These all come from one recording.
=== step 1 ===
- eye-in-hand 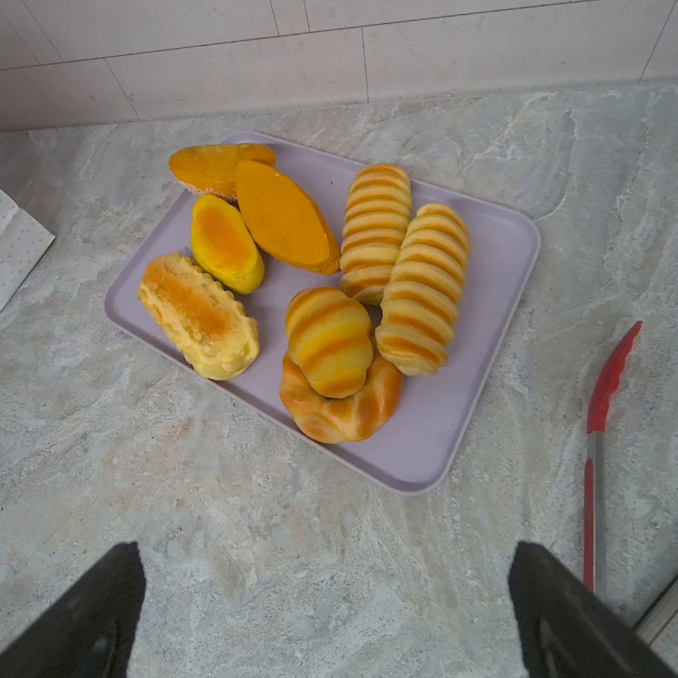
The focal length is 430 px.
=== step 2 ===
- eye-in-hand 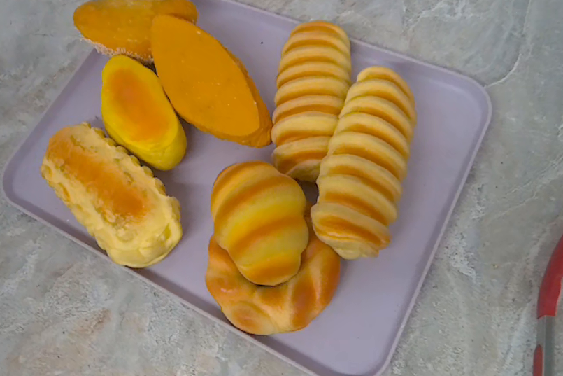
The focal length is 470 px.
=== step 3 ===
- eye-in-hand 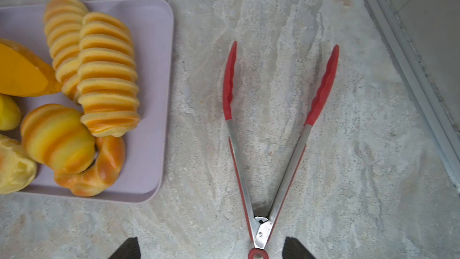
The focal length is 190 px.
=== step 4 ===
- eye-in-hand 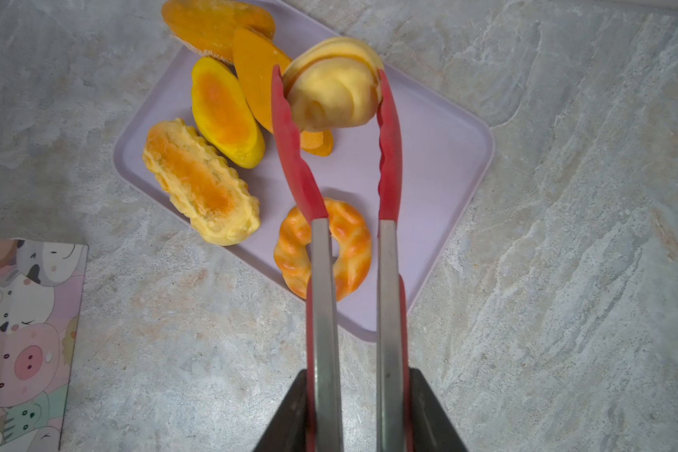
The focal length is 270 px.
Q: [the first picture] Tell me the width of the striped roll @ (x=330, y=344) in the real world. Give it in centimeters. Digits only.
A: 6.6
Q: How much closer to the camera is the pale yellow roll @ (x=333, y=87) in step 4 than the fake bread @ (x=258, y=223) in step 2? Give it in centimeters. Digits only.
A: 18.5
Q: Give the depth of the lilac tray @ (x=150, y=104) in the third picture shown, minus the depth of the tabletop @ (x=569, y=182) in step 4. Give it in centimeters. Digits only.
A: -4.3
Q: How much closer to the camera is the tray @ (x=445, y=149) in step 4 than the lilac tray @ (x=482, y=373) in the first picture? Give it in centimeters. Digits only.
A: 5.3
